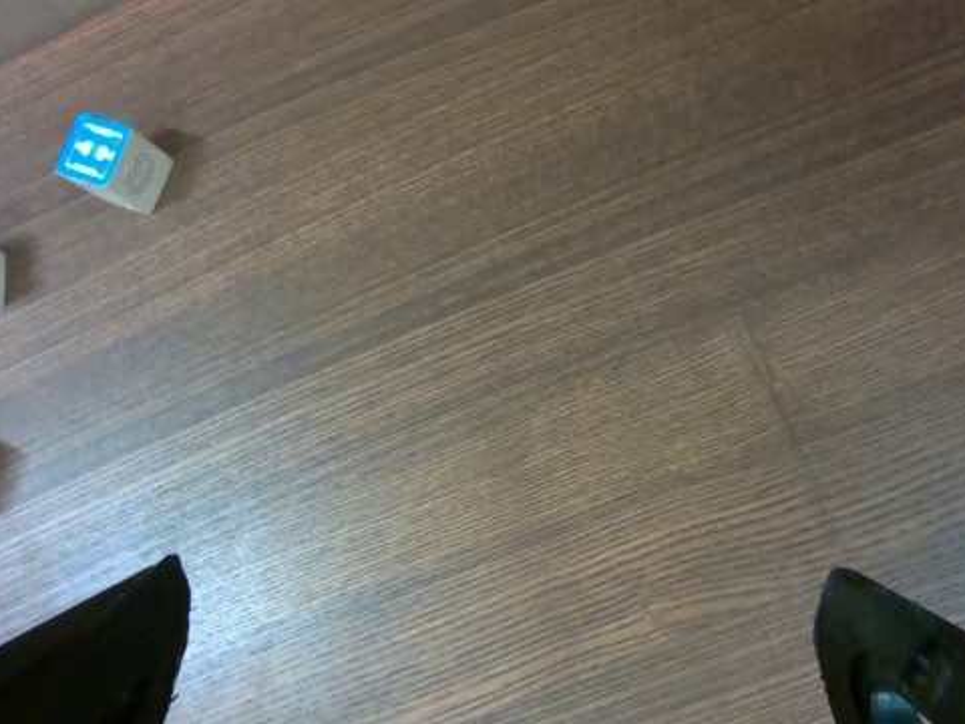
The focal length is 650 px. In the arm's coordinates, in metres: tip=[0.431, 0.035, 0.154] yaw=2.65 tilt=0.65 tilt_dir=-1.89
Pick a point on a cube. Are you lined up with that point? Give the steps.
Cube: pixel (113, 161)
Spot straight below the gripper: (560, 538)
Error right in the image: about -0.194 m
Error up in the image: about 0.159 m
Image right, in the arm's axes = (cos(yaw), sin(yaw)) = (cos(2.65), sin(2.65)) = (-0.882, 0.472)
Image up, in the arm's axes = (-sin(yaw), cos(yaw)) = (-0.472, -0.882)
Move = error right * image right + error up * image up = -0.194 * (-0.882, 0.472) + 0.159 * (-0.472, -0.882) = (0.096, -0.232) m
Goal = tip + move = (0.431, 0.035) + (0.096, -0.232) = (0.527, -0.197) m
Length of the move = sqrt(0.096^2 + (-0.232)^2) = 0.251 m
Lined up (within 0.02 m)? 0.251 >= 0.02, so no
